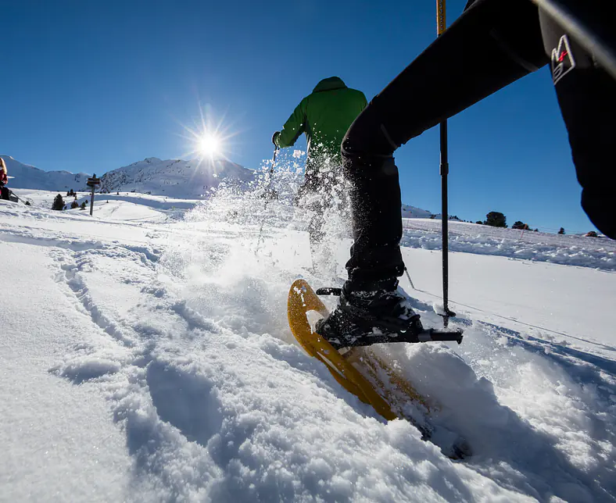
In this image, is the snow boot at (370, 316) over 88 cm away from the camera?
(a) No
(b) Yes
b
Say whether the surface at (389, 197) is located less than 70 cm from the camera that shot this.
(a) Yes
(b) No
b
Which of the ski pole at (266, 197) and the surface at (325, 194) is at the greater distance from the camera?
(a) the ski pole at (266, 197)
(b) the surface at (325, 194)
a
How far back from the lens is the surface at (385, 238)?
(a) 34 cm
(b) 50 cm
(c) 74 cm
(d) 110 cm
d
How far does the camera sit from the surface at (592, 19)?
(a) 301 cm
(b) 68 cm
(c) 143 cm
b
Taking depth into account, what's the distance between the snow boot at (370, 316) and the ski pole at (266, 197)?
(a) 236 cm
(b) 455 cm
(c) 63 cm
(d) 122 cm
a
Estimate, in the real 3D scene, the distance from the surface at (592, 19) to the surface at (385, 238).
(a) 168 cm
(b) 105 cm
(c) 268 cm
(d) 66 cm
d
